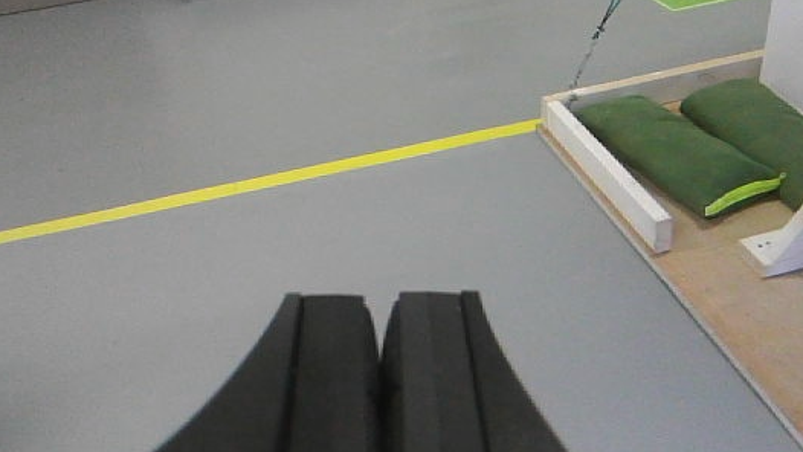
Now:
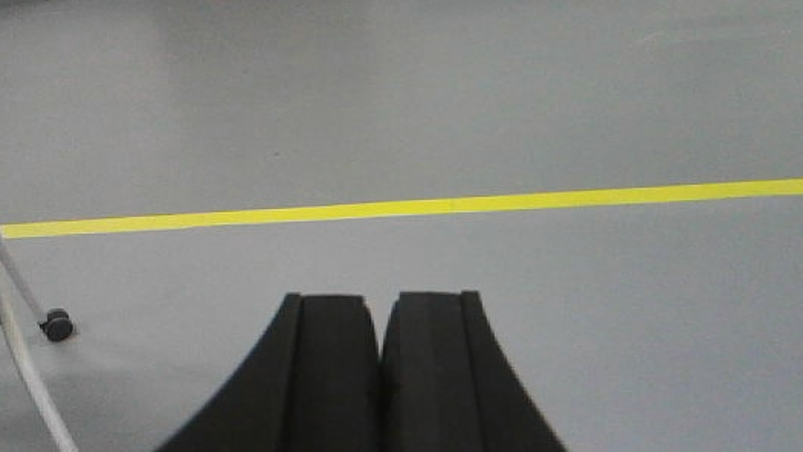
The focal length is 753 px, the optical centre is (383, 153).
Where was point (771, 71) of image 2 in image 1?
[495, 43]
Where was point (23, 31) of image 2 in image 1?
out of view
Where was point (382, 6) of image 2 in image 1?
[158, 25]
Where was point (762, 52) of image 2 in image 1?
[489, 29]
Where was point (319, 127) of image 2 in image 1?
[103, 140]
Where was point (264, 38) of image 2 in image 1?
[39, 67]
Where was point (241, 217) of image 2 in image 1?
[29, 231]
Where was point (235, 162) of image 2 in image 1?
[18, 184]
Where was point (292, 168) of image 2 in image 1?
[77, 180]
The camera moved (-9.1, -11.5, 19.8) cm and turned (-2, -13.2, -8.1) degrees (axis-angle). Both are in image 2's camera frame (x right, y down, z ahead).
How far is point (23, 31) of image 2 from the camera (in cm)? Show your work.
Same point in image 1: out of view, so can't triangulate
Depth ≈ 296.7 cm
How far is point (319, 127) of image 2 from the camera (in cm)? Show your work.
Same point in image 1: (103, 140)
Lens distortion: small
Corrected for the turn = (103, 140) rotated by (2, 13.2, 8.1) degrees = (293, 90)
Shift in y = 90 - 127 = -37 px
Pixels from centre = 90 - 153 = -63 px
Depth = (focal length * move down - pixels from centre * move ahead) / shift = (753 * (-11.5) - (-63) * 19.8) / (-37) = (-8659.5 - (-1247.4)) / (-37) = -7412.1 / (-37) = 200.3 cm
